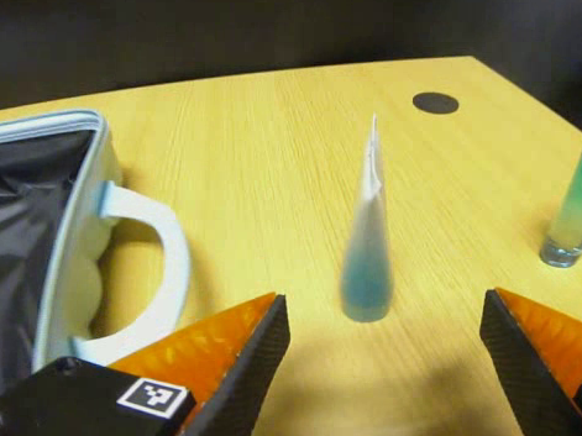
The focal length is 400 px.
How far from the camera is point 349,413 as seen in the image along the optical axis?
0.616ft

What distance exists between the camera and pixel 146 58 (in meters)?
0.426

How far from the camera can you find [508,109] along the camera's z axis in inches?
14.99

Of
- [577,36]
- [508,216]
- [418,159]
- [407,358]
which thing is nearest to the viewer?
[407,358]

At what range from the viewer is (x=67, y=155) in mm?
298

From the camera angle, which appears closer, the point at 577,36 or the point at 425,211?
the point at 425,211

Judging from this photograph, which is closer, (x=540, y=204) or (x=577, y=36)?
(x=540, y=204)

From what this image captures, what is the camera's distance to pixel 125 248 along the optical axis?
0.937ft

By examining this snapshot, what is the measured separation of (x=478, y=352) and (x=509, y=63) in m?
0.498

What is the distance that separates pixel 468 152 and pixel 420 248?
139mm

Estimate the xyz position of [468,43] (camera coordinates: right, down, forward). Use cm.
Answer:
(24.5, -27.5, 45.6)

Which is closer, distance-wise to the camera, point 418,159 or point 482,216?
point 482,216

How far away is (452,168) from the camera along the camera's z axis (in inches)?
12.56

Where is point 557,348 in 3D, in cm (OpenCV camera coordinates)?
(7.2, 4.9, 9.0)

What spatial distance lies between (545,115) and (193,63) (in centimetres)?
43.6

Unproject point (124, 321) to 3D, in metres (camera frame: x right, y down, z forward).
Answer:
(-0.116, 0.084, 0.244)

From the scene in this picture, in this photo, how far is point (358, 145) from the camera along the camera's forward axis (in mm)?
354

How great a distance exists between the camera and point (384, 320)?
0.747 feet

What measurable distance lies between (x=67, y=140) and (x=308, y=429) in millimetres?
293

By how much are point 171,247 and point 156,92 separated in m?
0.307

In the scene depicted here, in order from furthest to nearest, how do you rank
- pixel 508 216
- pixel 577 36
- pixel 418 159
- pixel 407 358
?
pixel 577 36 → pixel 418 159 → pixel 508 216 → pixel 407 358

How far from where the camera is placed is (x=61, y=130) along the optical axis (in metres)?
0.287

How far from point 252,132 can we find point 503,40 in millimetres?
397
